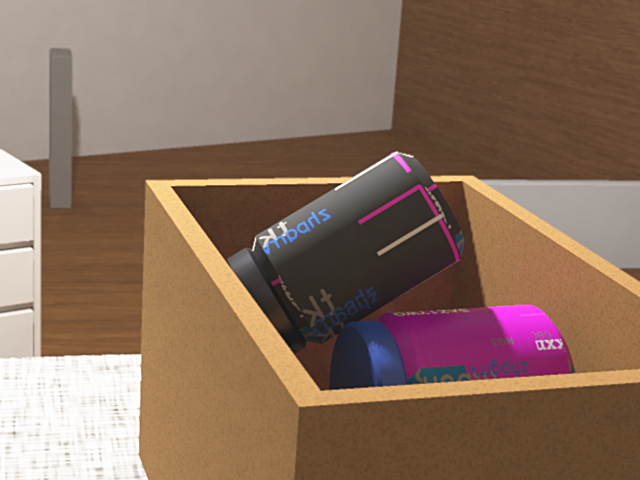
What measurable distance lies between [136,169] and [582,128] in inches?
55.37

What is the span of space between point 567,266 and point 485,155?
12.506 feet

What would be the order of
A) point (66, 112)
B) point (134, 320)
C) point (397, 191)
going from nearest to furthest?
point (397, 191) < point (134, 320) < point (66, 112)

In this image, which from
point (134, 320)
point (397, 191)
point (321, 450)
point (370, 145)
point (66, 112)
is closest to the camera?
point (321, 450)

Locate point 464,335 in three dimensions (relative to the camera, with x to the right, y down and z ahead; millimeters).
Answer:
(68, 45, 600)

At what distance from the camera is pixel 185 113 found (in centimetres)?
431.2

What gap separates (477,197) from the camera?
74.7cm

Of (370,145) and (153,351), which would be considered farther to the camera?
(370,145)

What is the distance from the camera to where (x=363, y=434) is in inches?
18.06

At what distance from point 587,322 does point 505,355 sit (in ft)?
0.187

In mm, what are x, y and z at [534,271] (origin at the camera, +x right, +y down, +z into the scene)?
(114, 17, 682)

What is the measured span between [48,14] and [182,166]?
624 millimetres

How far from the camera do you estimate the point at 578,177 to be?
4.071 metres

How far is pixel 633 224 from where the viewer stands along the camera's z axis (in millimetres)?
3341

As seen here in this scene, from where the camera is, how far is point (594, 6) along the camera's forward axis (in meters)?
3.932

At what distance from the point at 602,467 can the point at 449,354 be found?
0.368ft

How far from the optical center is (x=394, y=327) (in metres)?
0.603

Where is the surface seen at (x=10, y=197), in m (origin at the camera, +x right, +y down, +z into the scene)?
(-0.462, -0.063, 1.915)

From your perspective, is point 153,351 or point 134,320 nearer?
point 153,351

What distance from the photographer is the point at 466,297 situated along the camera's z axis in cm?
76.6

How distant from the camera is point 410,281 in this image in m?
0.625

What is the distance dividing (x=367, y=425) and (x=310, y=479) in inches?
1.10
